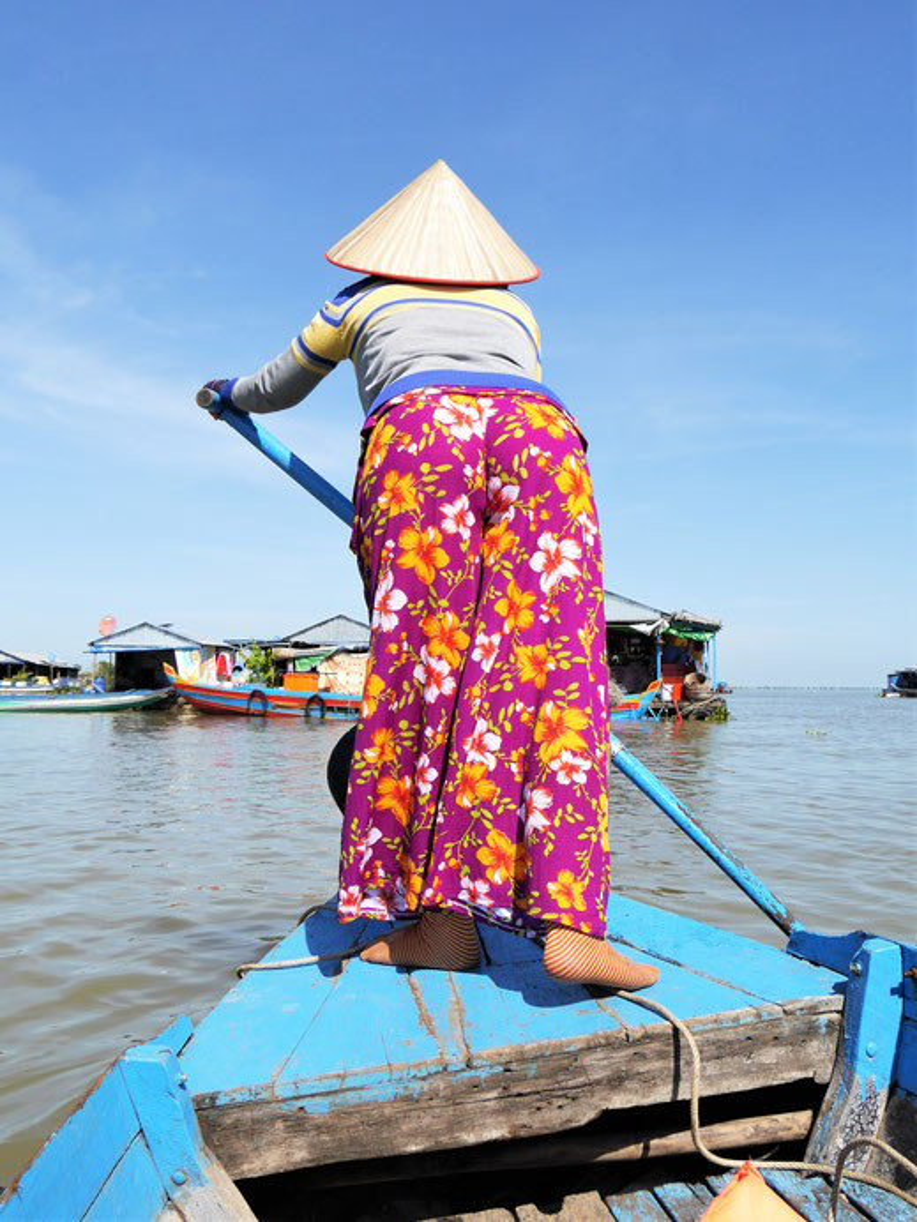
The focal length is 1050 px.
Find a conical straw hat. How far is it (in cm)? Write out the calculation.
Pixel: (435, 237)
Opposite edges: (333, 246), (530, 260)
Size in the image = sqrt((530 - 333)^2 + (260 - 246)^2) = 197 px
True size: about 40.1 cm
Distance from the camera = focal length * true size / size in the image = 1050 * 40.1 / 197 = 213.7 cm
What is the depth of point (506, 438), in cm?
200.5
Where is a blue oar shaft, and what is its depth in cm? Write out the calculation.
Pixel: (617, 746)
Opposite edges: (204, 391), (797, 926)
Size in the image = sqrt((797 - 204)^2 + (926 - 391)^2) = 799 px
True size: about 164.2 cm
Distance from the camera = focal length * true size / size in the image = 1050 * 164.2 / 799 = 215.8 cm
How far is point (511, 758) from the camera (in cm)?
196.1
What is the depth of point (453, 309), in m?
2.075
